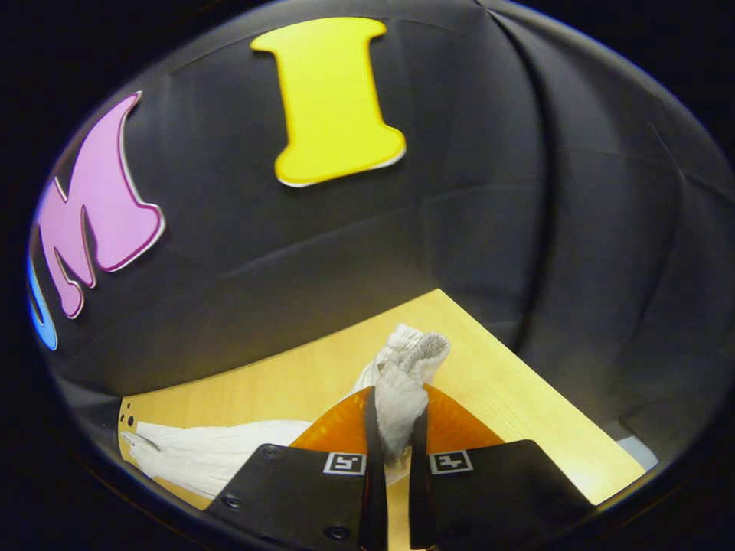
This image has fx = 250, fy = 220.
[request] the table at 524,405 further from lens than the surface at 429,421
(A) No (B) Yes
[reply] B
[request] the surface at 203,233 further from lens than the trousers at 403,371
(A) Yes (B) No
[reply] A
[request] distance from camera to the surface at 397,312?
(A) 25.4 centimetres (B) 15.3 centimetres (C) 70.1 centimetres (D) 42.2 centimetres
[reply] D
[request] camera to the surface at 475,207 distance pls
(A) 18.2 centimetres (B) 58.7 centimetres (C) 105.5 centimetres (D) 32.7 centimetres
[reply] D
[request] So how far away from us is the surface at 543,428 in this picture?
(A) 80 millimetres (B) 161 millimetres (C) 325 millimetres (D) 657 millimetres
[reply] B
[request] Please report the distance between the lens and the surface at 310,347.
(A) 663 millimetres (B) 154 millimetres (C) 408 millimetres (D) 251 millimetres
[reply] C
